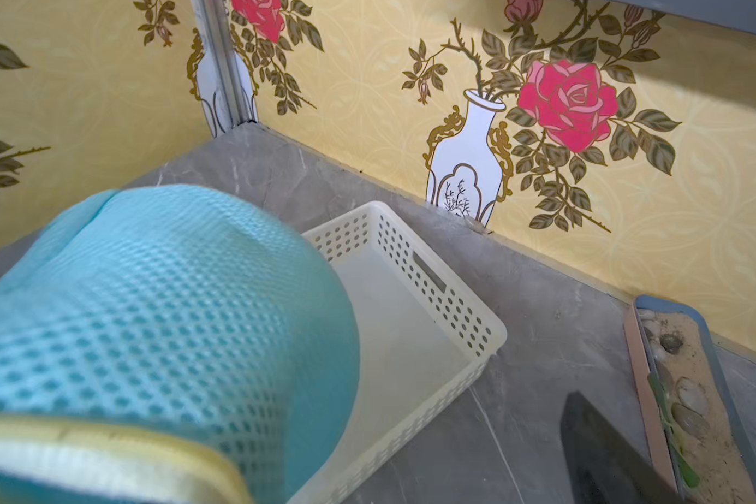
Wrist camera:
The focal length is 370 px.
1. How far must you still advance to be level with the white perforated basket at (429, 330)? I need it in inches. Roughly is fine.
12 inches
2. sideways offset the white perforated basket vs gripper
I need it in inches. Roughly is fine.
right by 1 inch
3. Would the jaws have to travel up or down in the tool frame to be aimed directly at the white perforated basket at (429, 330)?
down
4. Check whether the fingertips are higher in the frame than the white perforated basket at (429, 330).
no
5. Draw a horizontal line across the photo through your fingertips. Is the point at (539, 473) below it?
yes
